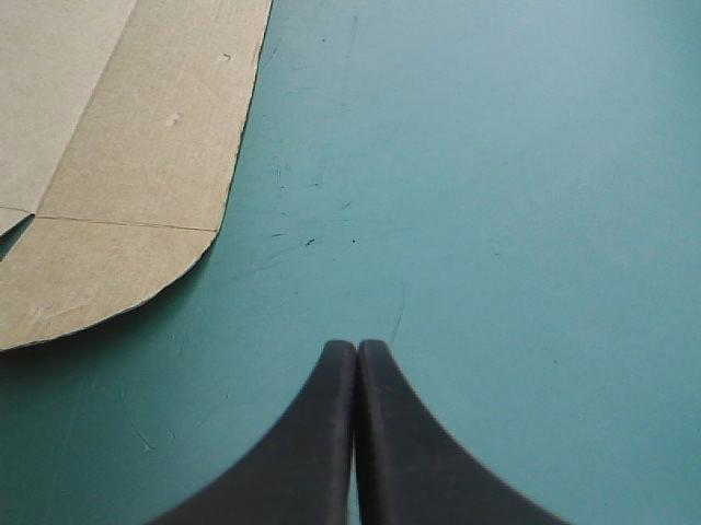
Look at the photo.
Taking 120 mm as the threshold, is the surface at column 82, row 323 beyond it from the camera?
yes

Quick one: the surface at column 526, row 477 or the surface at column 393, row 226, which is farther out from the camera?
surface at column 393, row 226

please estimate depth for the surface at column 237, row 383
Report lengths in mm.
247

distance from camera to the surface at column 663, row 76 in mm?
393

What is the distance between the surface at column 526, row 477 and the surface at column 689, row 488, measured point to point in mm?
70

